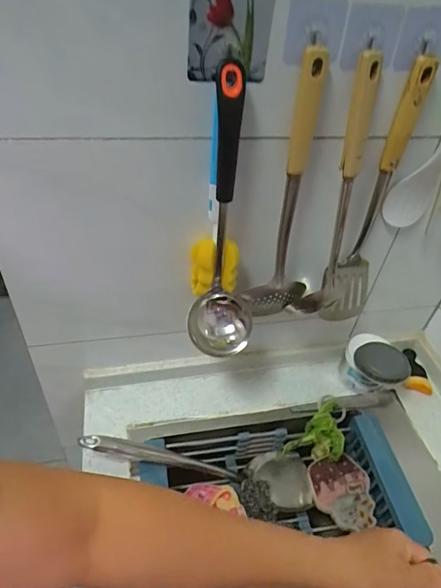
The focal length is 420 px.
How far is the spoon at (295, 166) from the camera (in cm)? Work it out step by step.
Edge pixels: (327, 49), (259, 316)
Actual size across the line of sight ≈ 31.7 cm
Size in pixels = √((327 − 259)² + (316 − 49)²) = 276 px
Depth = focal length × actual size / size in pixels = 420 × 31.7 / 276 = 48.2 cm
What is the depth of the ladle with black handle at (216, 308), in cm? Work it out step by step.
Edge pixels: (223, 64), (223, 357)
Actual size across the line of sight ≈ 32.4 cm
Size in pixels = 357 − 64 = 293 px
Depth = focal length × actual size / size in pixels = 420 × 32.4 / 293 = 46.4 cm
